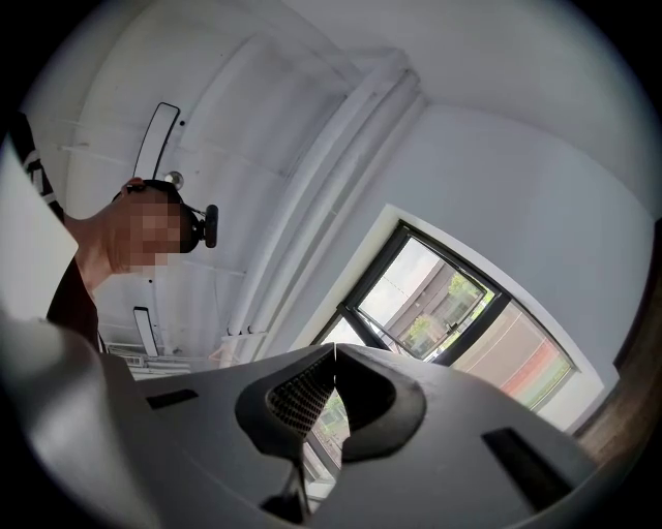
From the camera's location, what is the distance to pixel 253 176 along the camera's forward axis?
167.3cm

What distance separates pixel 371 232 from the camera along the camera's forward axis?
1.041 meters

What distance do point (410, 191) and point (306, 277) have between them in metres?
1.001

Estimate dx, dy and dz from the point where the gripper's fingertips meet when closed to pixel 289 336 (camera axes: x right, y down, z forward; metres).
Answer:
(-0.426, 0.611, 1.313)

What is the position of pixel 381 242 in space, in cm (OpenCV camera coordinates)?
(37.4, -20.5, 118.7)

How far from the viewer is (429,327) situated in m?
1.141

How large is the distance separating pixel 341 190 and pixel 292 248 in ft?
1.700

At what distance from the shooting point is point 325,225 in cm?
110.1

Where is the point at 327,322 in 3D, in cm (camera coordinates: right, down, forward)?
(-6.2, 54.8, 151.3)

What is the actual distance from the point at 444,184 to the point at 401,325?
3.728ft

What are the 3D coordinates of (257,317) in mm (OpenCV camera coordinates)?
(-663, 428, 1240)

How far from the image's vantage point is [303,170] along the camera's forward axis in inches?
30.51

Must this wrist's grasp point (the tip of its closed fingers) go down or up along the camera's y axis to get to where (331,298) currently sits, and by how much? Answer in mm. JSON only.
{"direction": "down", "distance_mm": 190}

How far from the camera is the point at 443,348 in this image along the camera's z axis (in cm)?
104.9

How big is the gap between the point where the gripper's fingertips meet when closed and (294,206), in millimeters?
894

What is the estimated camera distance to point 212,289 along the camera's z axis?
6.659 ft

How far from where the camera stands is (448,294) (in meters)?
1.079

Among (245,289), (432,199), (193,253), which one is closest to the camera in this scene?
(432,199)

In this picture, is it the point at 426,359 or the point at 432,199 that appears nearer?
the point at 432,199

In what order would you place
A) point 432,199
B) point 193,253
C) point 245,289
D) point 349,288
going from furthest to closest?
point 193,253 → point 349,288 → point 245,289 → point 432,199

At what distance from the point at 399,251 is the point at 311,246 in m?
0.686

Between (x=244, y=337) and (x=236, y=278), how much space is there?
49.96 inches

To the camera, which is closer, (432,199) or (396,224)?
(432,199)

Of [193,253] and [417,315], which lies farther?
[193,253]

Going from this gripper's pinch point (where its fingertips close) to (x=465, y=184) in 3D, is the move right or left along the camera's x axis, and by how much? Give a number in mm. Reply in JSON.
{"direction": "right", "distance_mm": 721}

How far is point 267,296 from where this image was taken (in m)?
1.169

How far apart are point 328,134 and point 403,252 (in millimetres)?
1017
